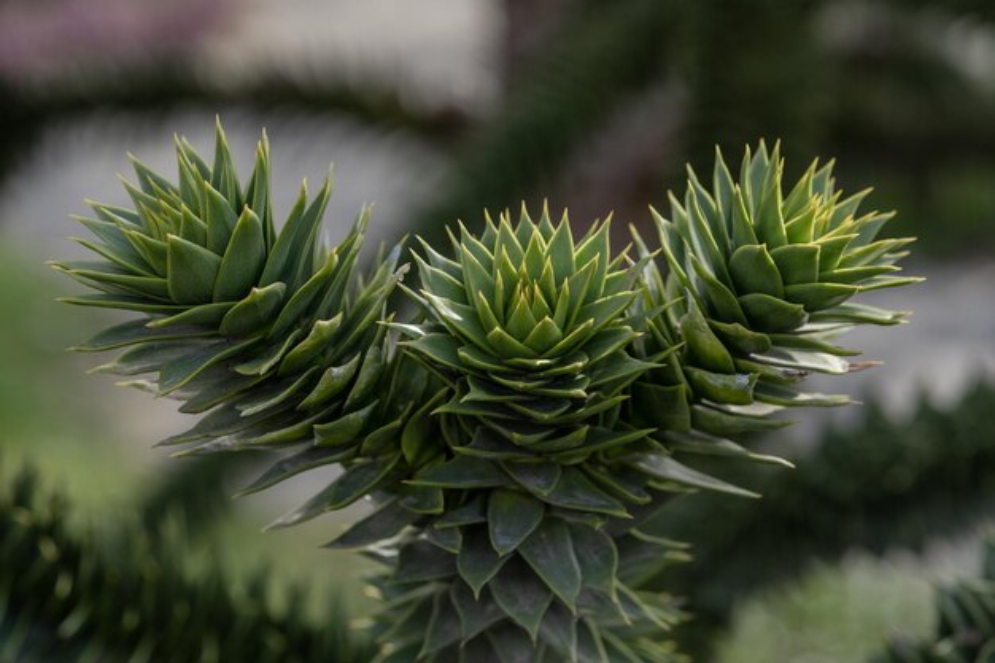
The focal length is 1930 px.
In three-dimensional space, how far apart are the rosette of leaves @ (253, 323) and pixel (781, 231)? about 16 cm
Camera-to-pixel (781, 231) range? about 58 cm
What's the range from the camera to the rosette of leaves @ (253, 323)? about 58 cm
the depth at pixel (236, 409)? about 60 cm
